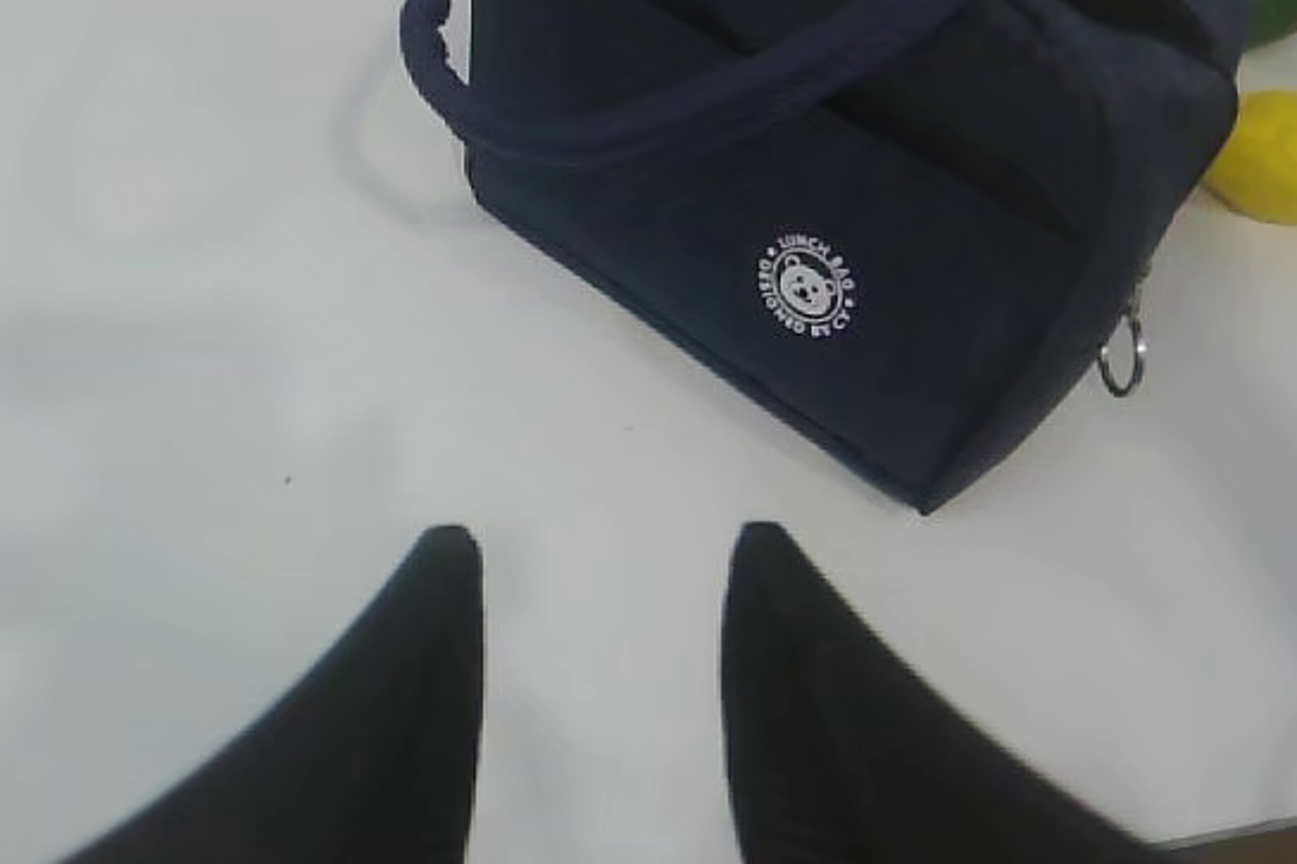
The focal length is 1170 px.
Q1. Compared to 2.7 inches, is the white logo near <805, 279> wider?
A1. Nope.

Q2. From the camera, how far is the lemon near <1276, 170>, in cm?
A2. That's 49.8 centimeters.

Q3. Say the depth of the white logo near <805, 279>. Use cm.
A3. I'd estimate 38.5 centimeters.

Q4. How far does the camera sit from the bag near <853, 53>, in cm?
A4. Looks like 30.2 centimeters.

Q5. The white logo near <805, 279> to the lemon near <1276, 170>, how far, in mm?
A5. Close to 252 millimeters.

